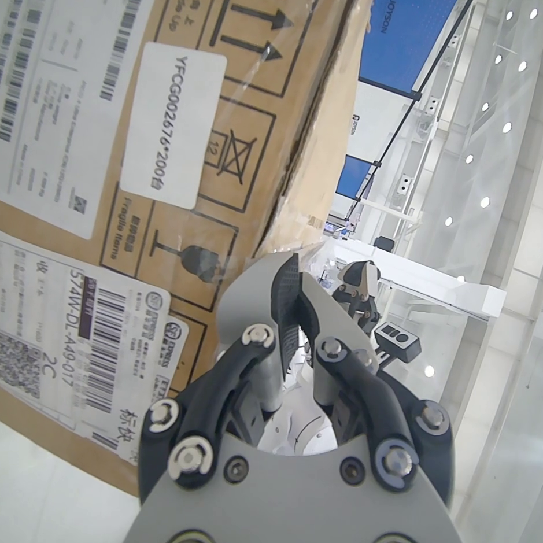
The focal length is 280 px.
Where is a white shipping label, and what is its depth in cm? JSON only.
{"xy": [180, 83], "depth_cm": 8.8}
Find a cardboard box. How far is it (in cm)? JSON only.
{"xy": [288, 32], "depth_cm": 8.2}
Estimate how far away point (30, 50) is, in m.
0.092
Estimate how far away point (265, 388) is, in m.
0.086
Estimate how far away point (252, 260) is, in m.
0.098
